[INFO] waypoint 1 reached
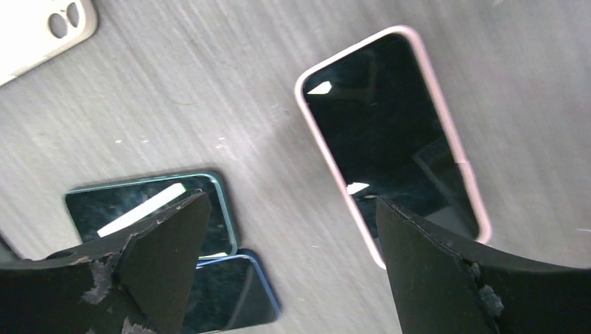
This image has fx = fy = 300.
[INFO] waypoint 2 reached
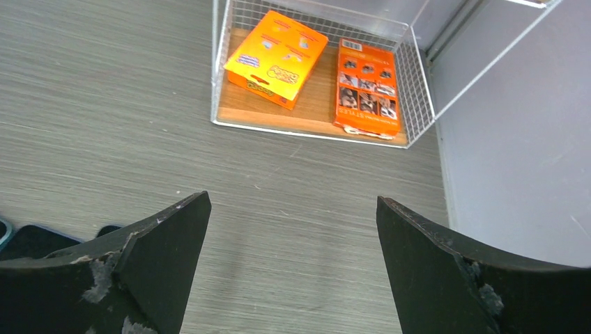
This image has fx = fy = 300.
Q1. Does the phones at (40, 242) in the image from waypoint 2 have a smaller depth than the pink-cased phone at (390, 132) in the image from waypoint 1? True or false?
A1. False.

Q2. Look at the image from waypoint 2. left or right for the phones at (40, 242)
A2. Left.

